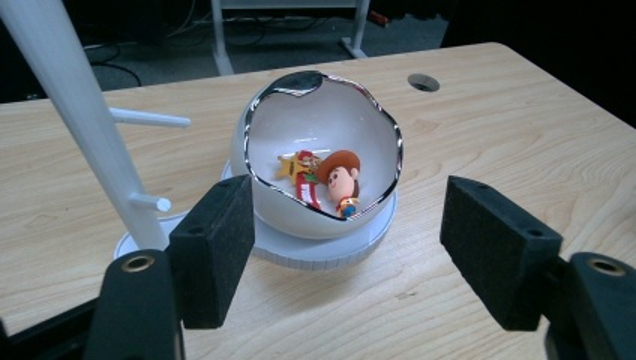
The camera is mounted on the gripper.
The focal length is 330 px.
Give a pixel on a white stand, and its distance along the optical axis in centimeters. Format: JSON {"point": [81, 126], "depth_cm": 15.4}
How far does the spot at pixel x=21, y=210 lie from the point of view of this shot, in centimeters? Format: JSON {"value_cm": 27.5}
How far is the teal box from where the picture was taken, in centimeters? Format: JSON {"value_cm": null}
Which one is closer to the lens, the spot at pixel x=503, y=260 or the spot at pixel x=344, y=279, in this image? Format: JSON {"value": "spot at pixel x=503, y=260"}
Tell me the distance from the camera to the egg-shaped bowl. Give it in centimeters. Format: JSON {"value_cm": 30.5}
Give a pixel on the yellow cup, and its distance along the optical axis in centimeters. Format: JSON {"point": null, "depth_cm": null}
